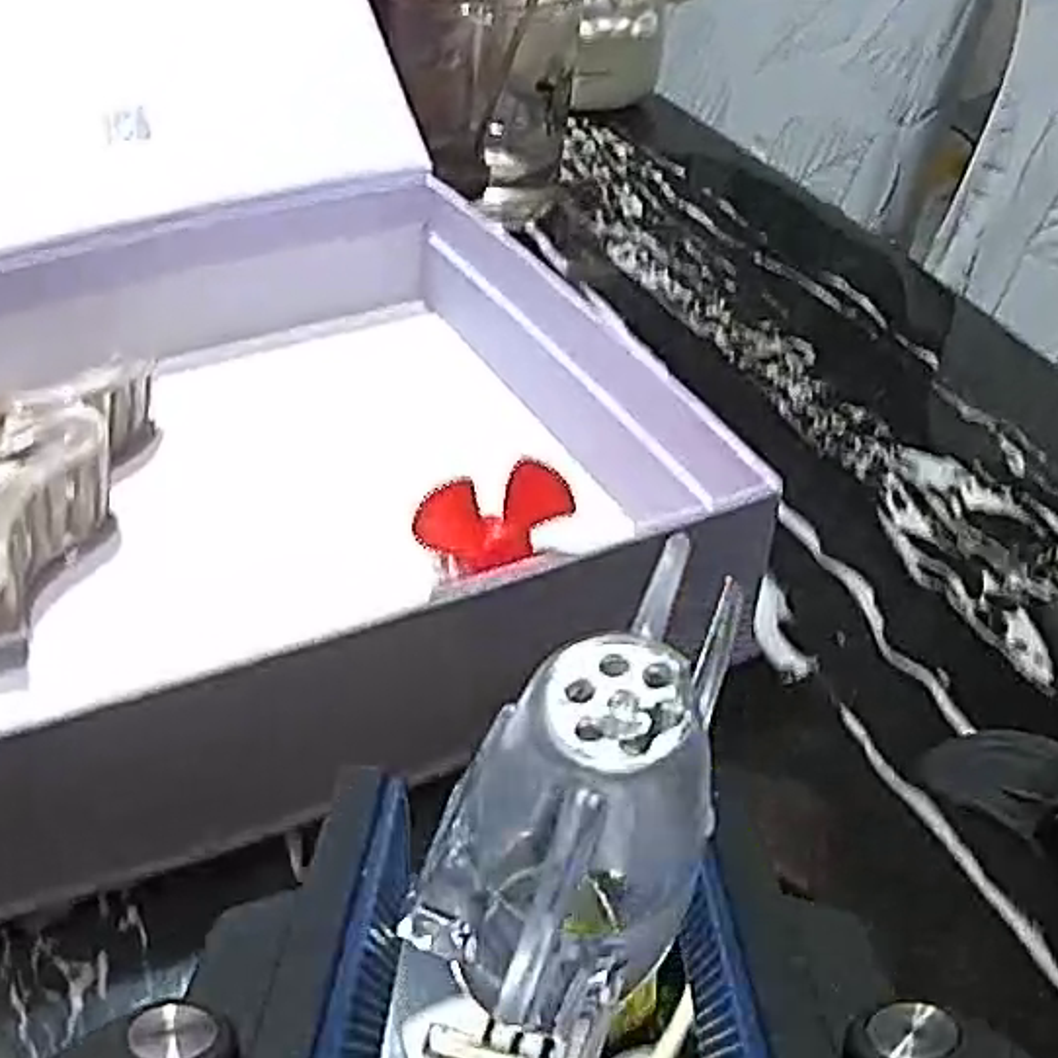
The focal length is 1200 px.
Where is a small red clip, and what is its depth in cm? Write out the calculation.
Pixel: (451, 524)
Edges: (420, 542), (573, 494)
Apparent size = sqrt((573 - 420)^2 + (542 - 494)^2) = 160 px
True size: about 4.5 cm
Distance from the camera = focal length * true size / apparent size = 1200 * 4.5 / 160 = 33.8 cm
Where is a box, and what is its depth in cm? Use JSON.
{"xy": [116, 110], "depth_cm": 41.5}
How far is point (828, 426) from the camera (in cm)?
43.0
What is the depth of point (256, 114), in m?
0.43
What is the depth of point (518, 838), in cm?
8.8
